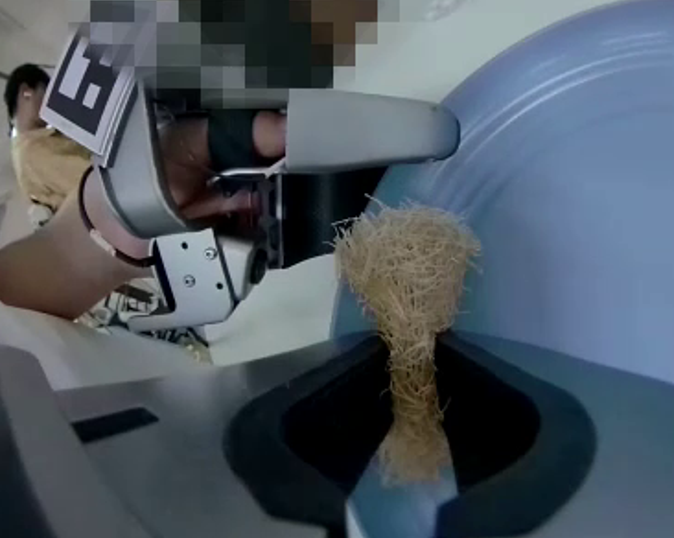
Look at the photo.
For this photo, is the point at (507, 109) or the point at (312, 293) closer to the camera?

The point at (507, 109)

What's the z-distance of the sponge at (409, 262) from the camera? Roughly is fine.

10 cm

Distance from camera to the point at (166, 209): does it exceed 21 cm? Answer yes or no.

No

